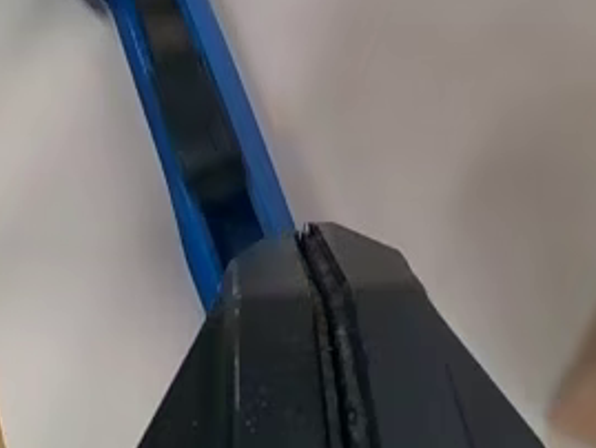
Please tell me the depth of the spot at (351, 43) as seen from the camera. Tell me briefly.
Maybe 14.3 centimeters.

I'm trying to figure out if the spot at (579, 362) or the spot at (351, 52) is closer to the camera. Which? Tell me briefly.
It's the spot at (579, 362).

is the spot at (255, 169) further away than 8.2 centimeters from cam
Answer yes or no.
Yes.

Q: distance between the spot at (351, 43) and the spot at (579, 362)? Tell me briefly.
Looks like 6.2 centimeters.

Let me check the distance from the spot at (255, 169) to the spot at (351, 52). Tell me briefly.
They're about 3.1 centimeters apart.

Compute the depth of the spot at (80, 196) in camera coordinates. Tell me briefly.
It's 13.6 centimeters away.

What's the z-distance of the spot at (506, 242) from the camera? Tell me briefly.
12.6 centimeters.

